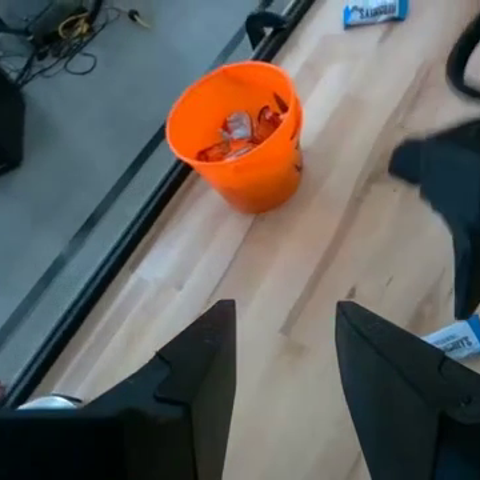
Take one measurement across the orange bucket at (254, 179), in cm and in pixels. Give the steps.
Real size ≈ 16.1 cm
Edges: (196, 83), (299, 175)
Size in pixels = √((299 - 196)² + (175 - 83)²) = 138 px
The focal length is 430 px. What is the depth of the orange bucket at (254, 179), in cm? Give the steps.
Depth = focal length · real size / size in pixels = 430 · 16.1 / 138 = 50.2 cm
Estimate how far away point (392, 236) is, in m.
0.452
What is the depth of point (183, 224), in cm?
55.6
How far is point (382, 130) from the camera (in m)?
0.523
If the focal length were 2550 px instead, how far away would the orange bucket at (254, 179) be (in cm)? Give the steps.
Depth = focal length · real size / size in pixels = 2550 · 16.1 / 138 = 297.5 cm
